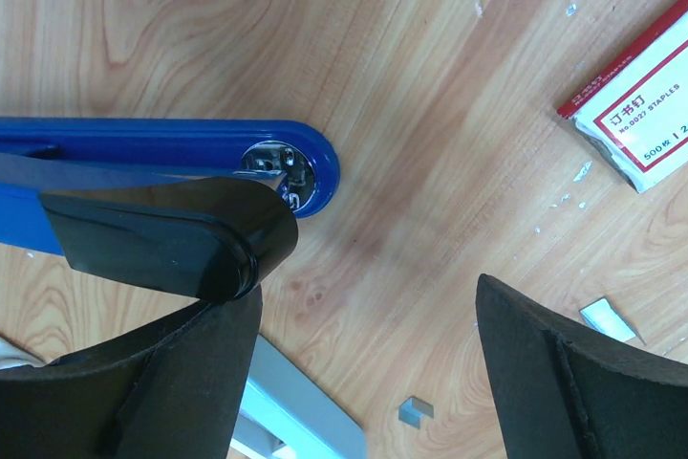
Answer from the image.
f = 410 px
### Work out how far the gripper fingertips are from the red-and-white box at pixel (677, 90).
The fingertips are 113mm from the red-and-white box.

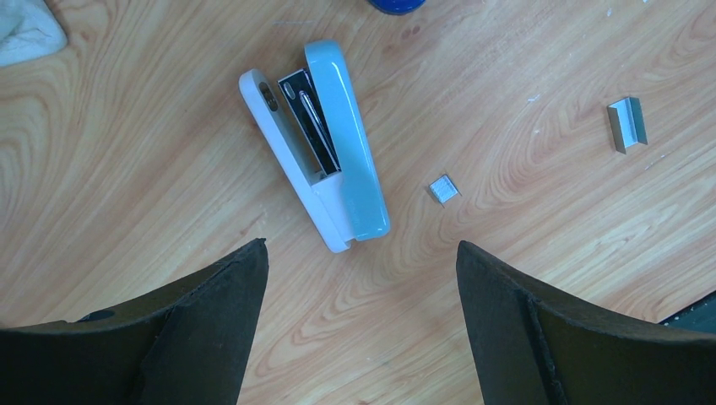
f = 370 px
### Work out how far the gripper fingertips are from the stapler.
The fingertips are 60mm from the stapler.

